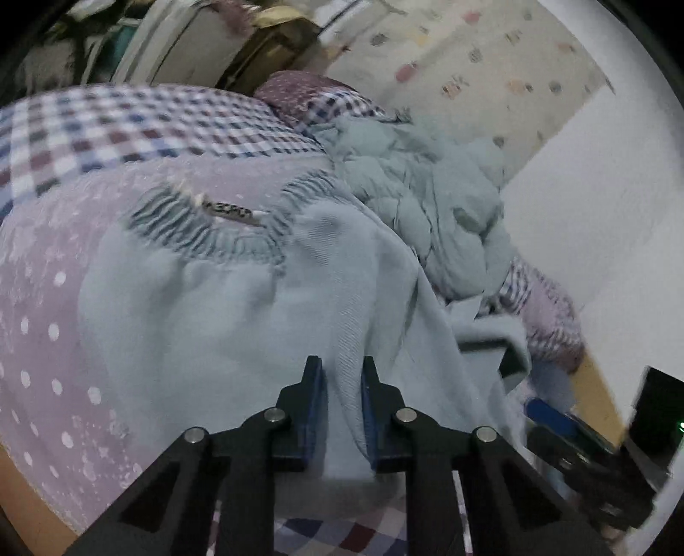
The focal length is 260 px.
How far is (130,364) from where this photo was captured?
0.08 meters

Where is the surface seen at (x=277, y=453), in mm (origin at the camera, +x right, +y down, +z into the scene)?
(-17, 44, 62)

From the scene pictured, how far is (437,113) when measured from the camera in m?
0.99

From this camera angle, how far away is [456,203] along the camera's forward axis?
52.5cm

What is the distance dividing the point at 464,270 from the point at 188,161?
0.55 meters

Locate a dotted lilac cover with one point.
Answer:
(43, 300)

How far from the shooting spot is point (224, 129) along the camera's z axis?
36.2cm

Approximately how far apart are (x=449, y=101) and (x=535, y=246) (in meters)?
0.91

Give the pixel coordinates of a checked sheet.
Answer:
(128, 128)

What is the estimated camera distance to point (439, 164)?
1.981 feet

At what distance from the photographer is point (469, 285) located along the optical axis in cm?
54.6

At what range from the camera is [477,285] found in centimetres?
55.1

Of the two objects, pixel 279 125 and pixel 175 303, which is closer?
pixel 175 303

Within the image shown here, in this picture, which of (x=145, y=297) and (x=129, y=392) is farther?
(x=145, y=297)

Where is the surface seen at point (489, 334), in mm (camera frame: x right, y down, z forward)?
(163, 41, 246)

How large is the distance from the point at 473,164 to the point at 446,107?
2.376 ft

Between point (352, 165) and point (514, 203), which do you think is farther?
point (514, 203)

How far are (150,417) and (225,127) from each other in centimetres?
47.5

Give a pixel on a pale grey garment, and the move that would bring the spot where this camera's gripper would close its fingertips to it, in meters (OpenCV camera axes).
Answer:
(214, 325), offset (-0.059, -0.020, -0.013)

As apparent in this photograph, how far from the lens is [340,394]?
0.348ft
